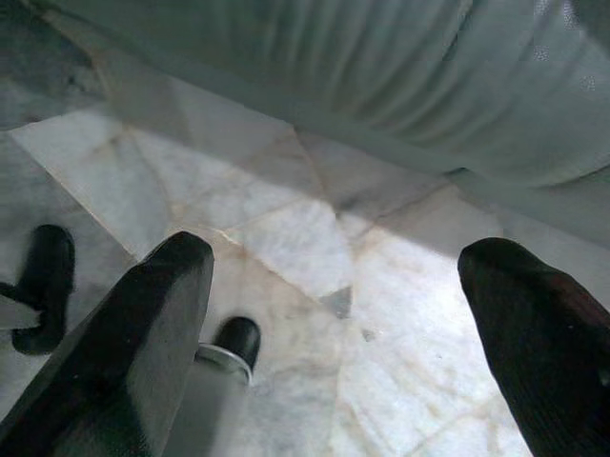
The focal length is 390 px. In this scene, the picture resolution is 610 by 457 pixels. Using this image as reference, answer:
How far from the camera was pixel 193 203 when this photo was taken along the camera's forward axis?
629 mm

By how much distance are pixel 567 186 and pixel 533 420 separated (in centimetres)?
27.5

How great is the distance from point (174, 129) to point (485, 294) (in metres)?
0.626

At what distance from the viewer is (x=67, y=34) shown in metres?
0.631

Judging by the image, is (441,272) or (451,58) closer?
(451,58)

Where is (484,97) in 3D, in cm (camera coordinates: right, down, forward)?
(11.2, -7.9, 24.0)

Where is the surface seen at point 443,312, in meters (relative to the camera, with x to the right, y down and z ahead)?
(0.232, 0.151, 0.649)

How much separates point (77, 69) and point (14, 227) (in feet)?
0.894

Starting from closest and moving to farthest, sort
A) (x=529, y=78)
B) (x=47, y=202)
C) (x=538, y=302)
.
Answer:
(x=538, y=302)
(x=529, y=78)
(x=47, y=202)

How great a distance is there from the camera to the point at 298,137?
0.650 metres

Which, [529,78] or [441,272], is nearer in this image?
[529,78]

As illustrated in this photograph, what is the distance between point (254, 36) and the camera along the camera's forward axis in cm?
25.2

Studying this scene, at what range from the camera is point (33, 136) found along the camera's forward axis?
614mm

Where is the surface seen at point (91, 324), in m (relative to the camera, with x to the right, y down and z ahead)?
(-0.035, 0.016, 0.062)

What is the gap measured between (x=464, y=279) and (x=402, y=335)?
0.578 meters

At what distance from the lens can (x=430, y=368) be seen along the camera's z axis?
0.643 m

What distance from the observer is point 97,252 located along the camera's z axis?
1.997 feet

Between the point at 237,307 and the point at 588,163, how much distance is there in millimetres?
506

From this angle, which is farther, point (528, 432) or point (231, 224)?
point (231, 224)

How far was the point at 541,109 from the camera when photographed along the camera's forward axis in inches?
9.28

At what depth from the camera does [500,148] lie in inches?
10.51

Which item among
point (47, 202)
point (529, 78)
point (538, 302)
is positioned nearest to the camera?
point (538, 302)

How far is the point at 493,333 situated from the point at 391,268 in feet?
1.874
